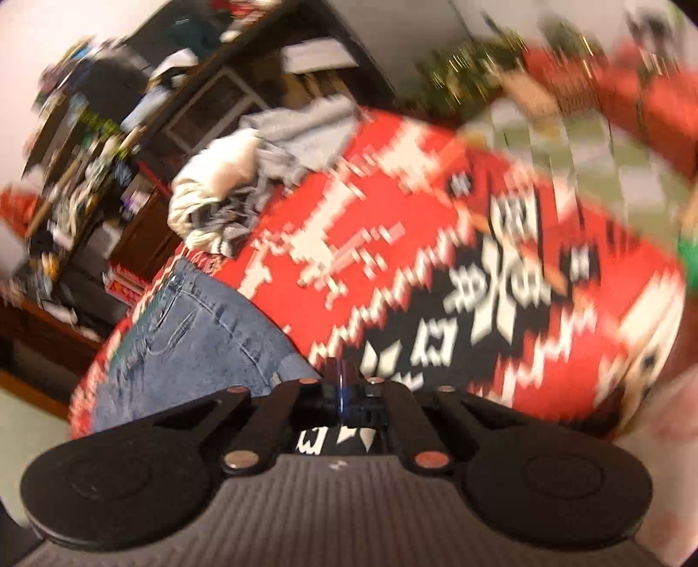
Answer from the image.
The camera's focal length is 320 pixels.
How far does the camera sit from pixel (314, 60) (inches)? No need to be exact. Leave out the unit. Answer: 42
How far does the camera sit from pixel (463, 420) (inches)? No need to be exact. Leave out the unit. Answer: 3
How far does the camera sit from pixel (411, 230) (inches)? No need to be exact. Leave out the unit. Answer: 8
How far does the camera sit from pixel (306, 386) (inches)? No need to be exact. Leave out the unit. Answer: 4
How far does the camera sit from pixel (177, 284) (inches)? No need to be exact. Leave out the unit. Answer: 16
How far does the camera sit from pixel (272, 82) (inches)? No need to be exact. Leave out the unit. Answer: 50
